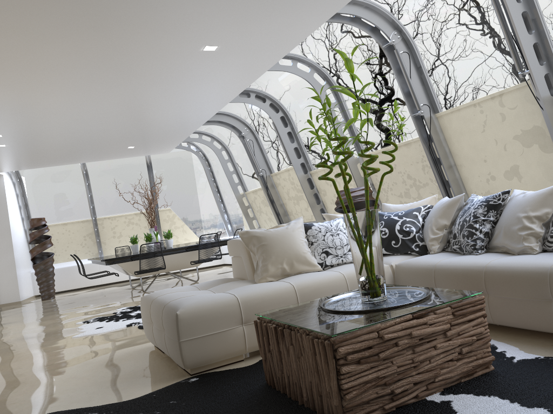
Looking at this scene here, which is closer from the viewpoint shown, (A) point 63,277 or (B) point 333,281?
(B) point 333,281

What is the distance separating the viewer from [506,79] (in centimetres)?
481

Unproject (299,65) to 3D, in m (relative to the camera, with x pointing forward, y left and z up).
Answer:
(7.05, -0.34, 2.09)

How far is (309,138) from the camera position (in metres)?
8.19

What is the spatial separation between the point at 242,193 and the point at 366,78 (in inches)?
217

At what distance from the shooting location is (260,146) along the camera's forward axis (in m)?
9.76

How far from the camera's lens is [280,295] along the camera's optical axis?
139 inches

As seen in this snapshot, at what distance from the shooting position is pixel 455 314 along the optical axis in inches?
94.9

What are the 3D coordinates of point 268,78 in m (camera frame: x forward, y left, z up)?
(7.66, 0.13, 2.05)

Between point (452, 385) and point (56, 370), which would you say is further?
point (56, 370)

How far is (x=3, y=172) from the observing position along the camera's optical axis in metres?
10.4

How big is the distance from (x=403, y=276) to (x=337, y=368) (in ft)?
6.26

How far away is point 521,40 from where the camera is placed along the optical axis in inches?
167

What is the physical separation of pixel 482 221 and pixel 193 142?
30.1ft

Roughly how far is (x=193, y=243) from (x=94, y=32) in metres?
5.53

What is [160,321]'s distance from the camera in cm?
366

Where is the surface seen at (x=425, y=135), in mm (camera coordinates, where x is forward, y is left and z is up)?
(5693, -1769, 857)

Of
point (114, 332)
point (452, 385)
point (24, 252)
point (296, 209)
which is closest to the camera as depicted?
point (452, 385)

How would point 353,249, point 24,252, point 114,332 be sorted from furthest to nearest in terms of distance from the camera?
point 24,252 → point 114,332 → point 353,249

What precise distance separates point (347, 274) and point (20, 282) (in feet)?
31.1

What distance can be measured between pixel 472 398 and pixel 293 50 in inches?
211

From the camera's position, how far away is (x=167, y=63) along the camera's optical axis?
17.7ft

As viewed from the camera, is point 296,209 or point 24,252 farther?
point 24,252
